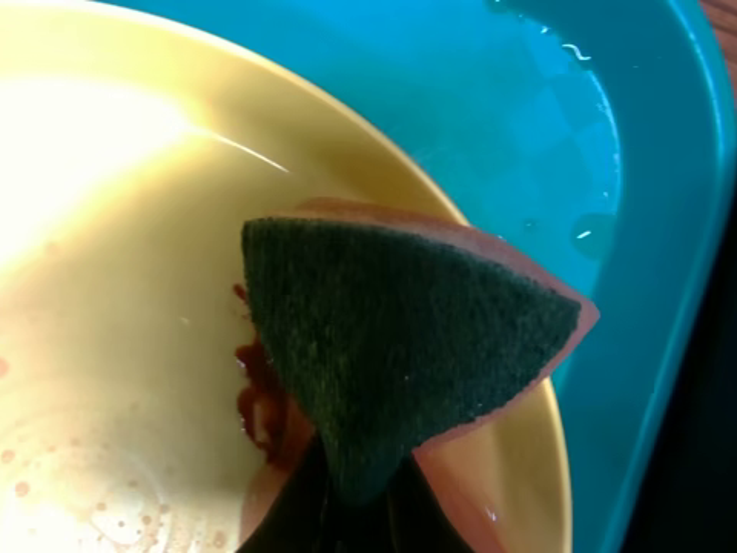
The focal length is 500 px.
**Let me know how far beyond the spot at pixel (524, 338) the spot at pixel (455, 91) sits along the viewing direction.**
1.1 inches.

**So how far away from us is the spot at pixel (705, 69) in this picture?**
3.8 inches.

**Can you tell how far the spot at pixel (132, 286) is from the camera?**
3.9 inches.

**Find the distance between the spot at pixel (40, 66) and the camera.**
3.5 inches.

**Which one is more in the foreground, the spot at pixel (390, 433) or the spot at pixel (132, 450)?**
The spot at pixel (390, 433).

